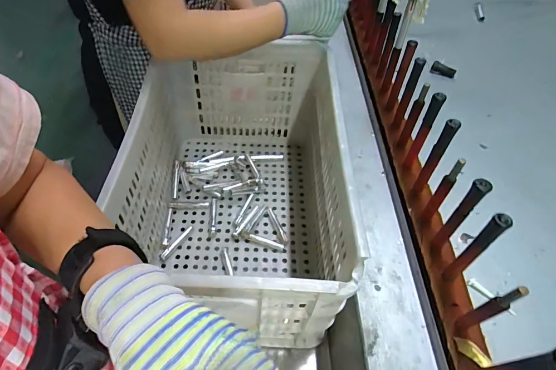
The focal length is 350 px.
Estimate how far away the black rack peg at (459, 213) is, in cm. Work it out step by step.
Opposite edges: (488, 181), (429, 250)
Real span: about 11.6 cm
Span in the image = sqrt((488 - 429)^2 + (250 - 181)^2) = 91 px
Depth = focal length * real span / span in the image = 350 * 11.6 / 91 = 44.6 cm
